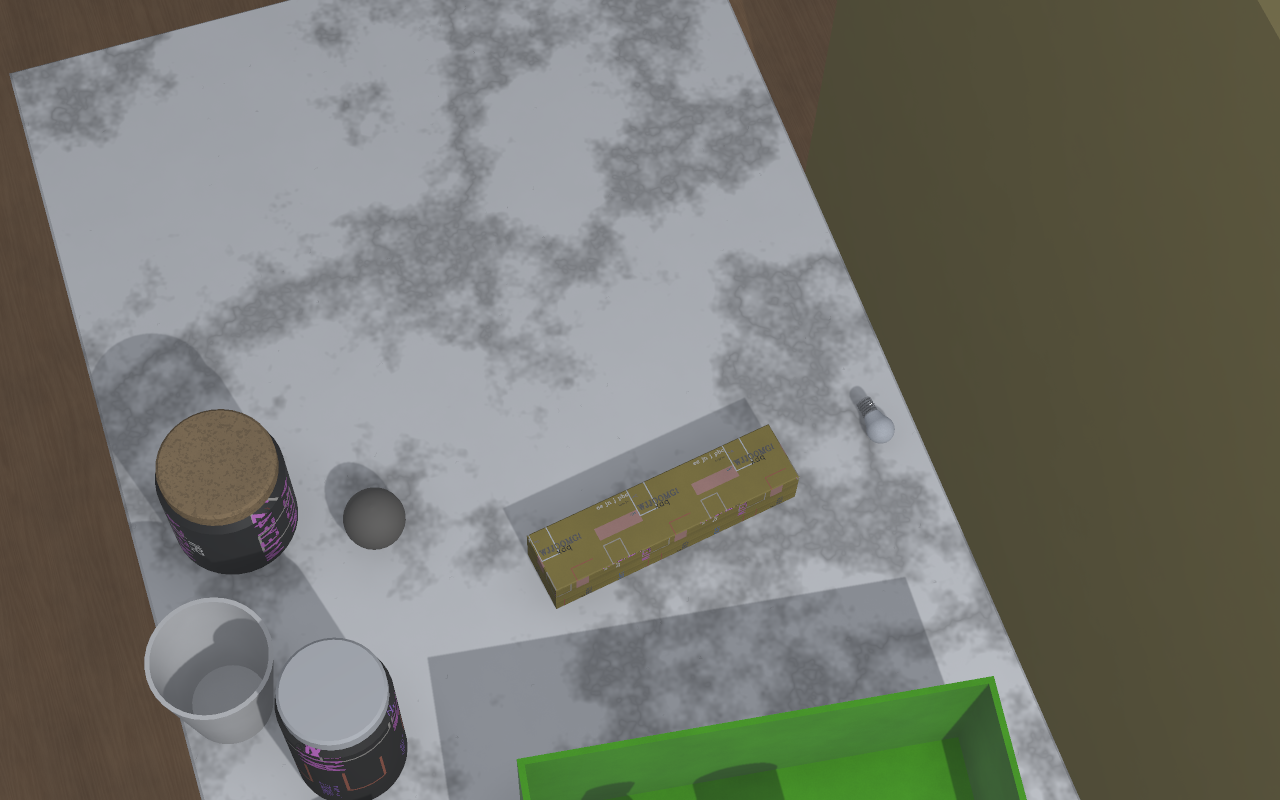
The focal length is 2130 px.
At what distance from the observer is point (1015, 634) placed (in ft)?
6.567

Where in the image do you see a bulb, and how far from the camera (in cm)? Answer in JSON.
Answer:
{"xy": [876, 422], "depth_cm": 150.8}

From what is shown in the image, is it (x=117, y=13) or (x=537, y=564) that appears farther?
(x=117, y=13)

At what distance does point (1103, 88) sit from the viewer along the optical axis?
145.6 centimetres

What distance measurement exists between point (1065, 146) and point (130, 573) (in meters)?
1.067

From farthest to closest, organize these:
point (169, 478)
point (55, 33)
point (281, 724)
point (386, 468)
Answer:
point (55, 33) → point (386, 468) → point (169, 478) → point (281, 724)

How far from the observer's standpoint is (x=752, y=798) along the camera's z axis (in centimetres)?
140.7

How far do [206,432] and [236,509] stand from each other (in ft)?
0.195

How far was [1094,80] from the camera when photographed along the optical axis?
1.466m

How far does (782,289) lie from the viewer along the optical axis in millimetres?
1574

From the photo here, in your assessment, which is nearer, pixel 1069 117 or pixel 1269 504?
pixel 1269 504

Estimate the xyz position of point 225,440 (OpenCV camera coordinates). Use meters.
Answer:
(-0.272, 0.027, 1.400)

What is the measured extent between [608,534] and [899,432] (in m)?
0.232

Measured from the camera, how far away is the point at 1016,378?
179.3 cm

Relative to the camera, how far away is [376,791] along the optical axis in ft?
4.545

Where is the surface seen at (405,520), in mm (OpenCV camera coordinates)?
(-161, 83, 1466)

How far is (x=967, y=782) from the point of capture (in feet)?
4.644

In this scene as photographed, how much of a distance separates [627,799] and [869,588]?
0.738ft

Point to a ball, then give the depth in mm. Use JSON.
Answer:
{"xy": [374, 518], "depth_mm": 1443}
